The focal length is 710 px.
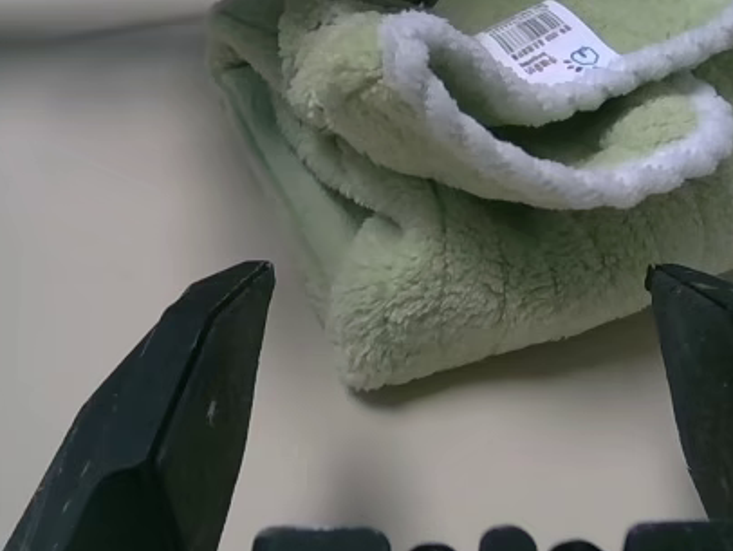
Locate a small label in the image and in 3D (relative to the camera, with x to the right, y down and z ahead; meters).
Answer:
(551, 40), at (0.045, -0.057, 0.167)

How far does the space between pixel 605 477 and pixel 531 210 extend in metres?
0.061

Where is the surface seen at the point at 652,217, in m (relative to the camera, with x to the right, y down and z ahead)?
(0.068, -0.014, 0.166)

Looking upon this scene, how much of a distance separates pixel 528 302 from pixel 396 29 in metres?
0.069

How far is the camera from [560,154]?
0.164m

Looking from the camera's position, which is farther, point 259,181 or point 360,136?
point 259,181

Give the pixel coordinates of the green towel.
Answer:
(481, 264)

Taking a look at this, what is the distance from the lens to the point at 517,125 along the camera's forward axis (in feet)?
0.557

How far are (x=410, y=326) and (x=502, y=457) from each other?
3.5 cm

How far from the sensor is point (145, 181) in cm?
22.5

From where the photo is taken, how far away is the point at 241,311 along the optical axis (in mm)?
108

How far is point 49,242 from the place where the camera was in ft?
0.677

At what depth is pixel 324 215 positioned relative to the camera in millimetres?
189

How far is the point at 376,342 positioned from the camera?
0.540 feet

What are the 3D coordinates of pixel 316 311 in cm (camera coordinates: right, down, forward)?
(-1.3, 0.9, 18.5)

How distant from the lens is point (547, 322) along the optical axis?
0.169 m

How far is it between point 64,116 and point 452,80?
0.534 feet

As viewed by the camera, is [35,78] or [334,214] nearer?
[334,214]
